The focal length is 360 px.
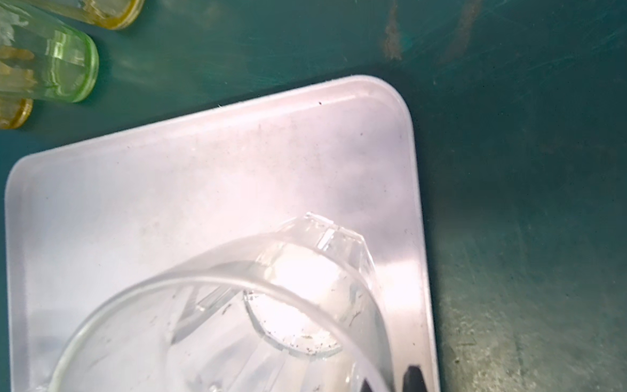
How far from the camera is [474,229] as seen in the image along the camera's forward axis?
7.47 inches

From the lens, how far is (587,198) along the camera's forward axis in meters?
0.16

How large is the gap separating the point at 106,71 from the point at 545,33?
34.3cm

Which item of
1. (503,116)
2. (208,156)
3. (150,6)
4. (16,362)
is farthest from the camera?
(16,362)

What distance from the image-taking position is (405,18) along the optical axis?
0.21 meters

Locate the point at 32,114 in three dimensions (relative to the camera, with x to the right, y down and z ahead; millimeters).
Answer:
(-258, -73, 395)

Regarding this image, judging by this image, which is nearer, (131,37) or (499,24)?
(499,24)

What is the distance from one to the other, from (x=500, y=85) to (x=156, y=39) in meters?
0.27

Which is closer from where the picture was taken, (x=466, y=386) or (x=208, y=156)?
(x=466, y=386)

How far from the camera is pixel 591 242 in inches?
6.33

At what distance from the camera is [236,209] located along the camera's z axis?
0.27 meters

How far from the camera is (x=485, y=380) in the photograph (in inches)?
7.34

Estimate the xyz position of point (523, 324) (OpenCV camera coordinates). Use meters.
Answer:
(0.113, 0.064, 0.177)

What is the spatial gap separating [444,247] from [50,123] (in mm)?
372

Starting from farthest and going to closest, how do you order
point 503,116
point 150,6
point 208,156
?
1. point 150,6
2. point 208,156
3. point 503,116

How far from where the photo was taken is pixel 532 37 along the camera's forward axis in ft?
0.57

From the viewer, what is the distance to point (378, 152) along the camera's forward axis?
0.22 metres

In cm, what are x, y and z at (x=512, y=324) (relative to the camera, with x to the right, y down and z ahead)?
(10.8, 6.5, 18.0)

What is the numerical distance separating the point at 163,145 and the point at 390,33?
19.3cm

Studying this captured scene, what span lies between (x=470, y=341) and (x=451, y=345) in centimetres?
1.1

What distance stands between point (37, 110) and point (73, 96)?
66 millimetres

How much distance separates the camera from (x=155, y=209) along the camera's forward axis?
1.012 feet

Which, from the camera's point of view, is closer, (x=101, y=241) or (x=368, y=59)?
(x=368, y=59)
